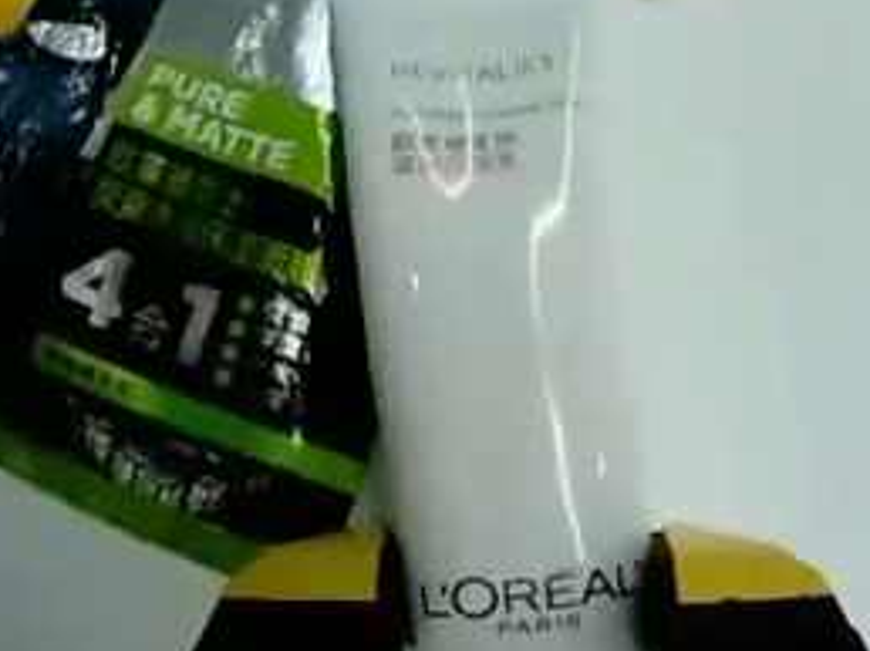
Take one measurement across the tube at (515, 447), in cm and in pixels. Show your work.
Real span ~ 4.2 cm
Endpoints: (385, 462), (633, 434)
Apparent span = sqrt((633 - 385)**2 + (462 - 434)**2) = 250 px
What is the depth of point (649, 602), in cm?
10.1
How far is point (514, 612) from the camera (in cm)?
10.0
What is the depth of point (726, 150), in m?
0.161
